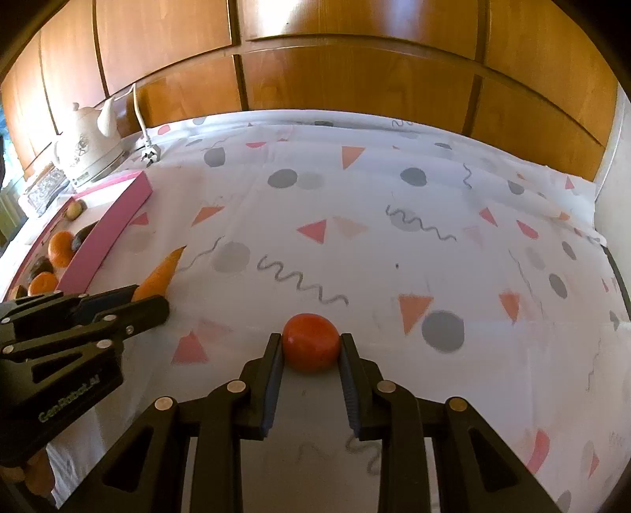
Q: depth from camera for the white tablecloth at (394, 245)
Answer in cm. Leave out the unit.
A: 17.7
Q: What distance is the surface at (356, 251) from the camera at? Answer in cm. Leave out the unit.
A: 17.3
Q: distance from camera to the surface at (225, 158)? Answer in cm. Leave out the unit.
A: 25.4
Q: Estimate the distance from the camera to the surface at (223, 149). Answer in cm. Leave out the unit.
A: 25.2
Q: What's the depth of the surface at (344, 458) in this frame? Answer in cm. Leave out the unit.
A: 9.0
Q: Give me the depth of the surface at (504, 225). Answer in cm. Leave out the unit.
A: 19.0
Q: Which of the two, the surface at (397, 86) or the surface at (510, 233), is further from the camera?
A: surface at (397, 86)
